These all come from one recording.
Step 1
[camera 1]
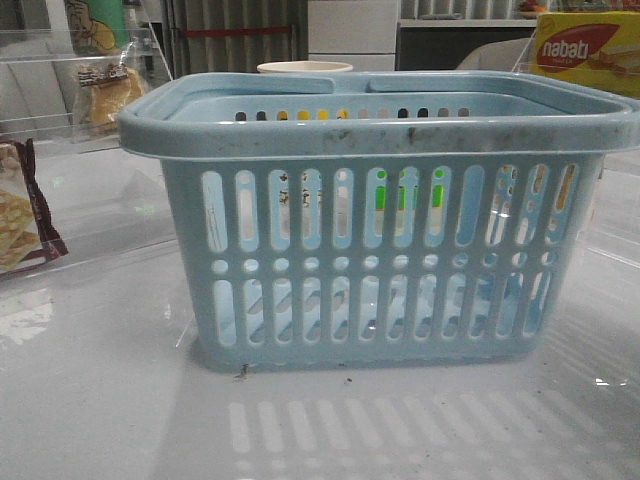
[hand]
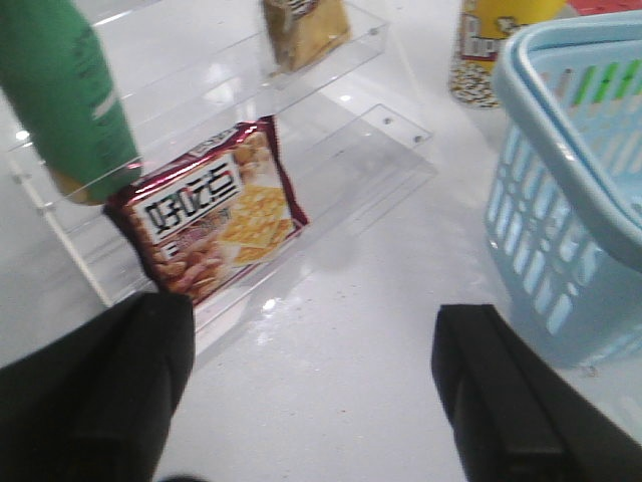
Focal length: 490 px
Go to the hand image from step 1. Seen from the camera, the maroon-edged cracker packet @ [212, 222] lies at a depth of 38.4 cm.
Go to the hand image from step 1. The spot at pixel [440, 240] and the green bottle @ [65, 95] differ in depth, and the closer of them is the green bottle @ [65, 95].
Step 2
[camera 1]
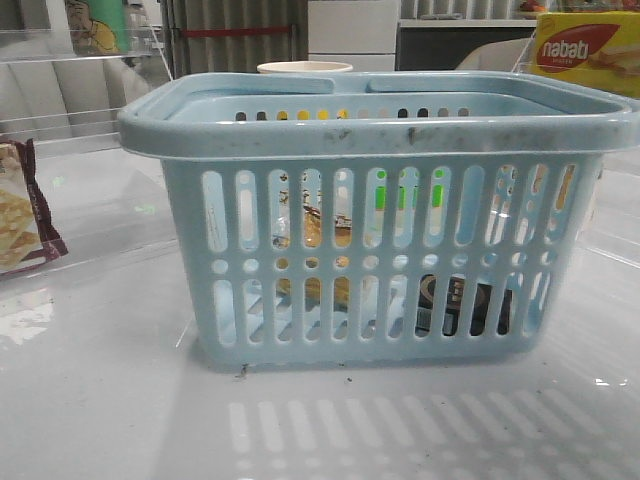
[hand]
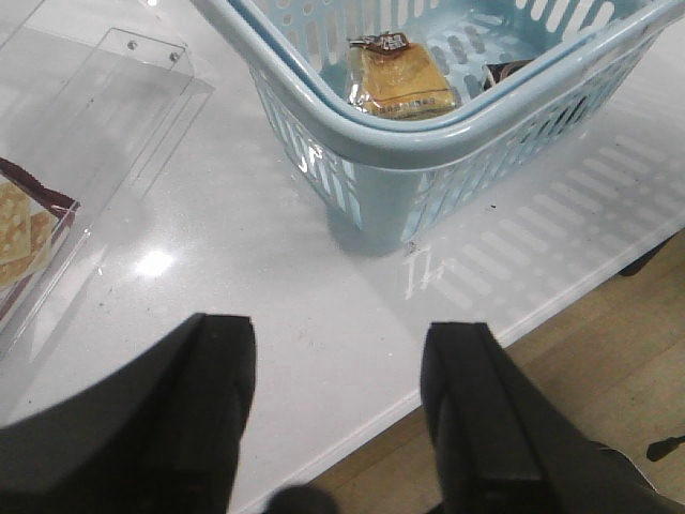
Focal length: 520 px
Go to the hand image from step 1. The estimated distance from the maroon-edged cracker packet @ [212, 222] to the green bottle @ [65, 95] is 13.2 cm.
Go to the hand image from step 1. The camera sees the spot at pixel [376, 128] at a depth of 58.2 cm.
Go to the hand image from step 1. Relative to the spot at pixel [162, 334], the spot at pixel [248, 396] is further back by 28.5 cm.
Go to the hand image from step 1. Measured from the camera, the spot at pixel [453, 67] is 59.2 cm away.
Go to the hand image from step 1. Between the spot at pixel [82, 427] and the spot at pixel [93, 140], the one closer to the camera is the spot at pixel [82, 427].
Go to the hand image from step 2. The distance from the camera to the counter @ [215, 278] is 40.4 cm.
